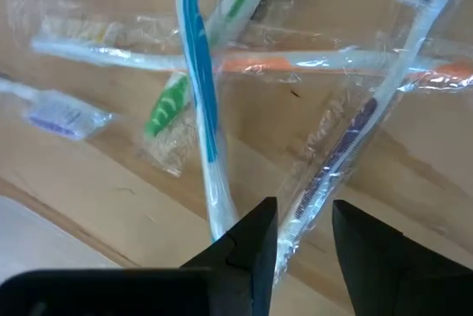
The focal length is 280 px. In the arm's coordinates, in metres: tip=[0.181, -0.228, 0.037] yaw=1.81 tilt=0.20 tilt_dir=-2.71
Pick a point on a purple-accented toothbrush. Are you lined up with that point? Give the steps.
Purple-accented toothbrush: pixel (334, 162)
Going straight down, the gripper lands at: (302, 190)
Offset right in the picture ≈ 0.015 m
Offset up in the picture ≈ 0.014 m
Picture right, in the arm's axes = (cos(yaw), sin(yaw)) = (cos(1.81), sin(1.81)) = (-0.237, 0.972)
Picture up, in the arm's axes = (-sin(yaw), cos(yaw)) = (-0.972, -0.237)
Move = offset right · picture right + offset up · picture up = 0.015 · (-0.237, 0.972) + 0.014 · (-0.972, -0.237) = (-0.017, 0.011) m
Goal = tip + move = (0.181, -0.228) + (-0.017, 0.011) = (0.164, -0.217) m
Length of the move = √((-0.017)² + 0.011²) = 0.02025 m
Lined up (within 0.02 m)? 0.02025 ≥ 0.02, so no
